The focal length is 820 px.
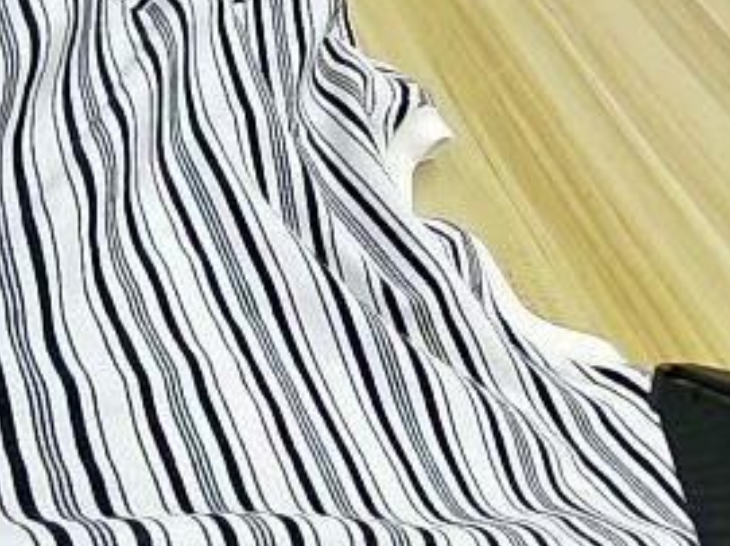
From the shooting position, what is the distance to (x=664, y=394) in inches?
3.91

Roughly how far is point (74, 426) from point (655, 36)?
571mm

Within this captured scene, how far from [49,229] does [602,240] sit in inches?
10.05

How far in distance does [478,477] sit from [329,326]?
6.5cm

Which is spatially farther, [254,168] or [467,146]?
[467,146]

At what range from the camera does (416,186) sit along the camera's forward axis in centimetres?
34.3

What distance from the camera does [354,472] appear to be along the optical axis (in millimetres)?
224

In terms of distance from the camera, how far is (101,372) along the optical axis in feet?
0.674

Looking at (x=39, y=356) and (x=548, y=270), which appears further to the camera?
(x=548, y=270)

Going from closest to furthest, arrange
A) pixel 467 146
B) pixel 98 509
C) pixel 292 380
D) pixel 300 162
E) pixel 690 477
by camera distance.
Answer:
pixel 690 477 → pixel 98 509 → pixel 292 380 → pixel 300 162 → pixel 467 146

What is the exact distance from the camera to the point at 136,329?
0.221 metres

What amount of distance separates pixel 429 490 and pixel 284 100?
6.65 inches

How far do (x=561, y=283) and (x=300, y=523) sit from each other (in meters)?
0.188

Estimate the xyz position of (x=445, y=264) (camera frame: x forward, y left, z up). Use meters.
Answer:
(0.299, -0.029, 0.002)

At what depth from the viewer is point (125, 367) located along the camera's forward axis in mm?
211

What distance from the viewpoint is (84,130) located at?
0.264 meters

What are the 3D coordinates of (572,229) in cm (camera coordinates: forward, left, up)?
(38.1, -9.4, 1.9)

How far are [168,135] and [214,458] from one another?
4.98 inches

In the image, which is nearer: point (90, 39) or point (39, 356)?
point (39, 356)

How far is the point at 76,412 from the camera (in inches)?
7.66

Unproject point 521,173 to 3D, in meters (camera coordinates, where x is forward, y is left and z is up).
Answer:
(0.395, -0.073, 0.046)

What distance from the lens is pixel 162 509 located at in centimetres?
18.7

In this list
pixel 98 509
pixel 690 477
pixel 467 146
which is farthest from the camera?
pixel 467 146
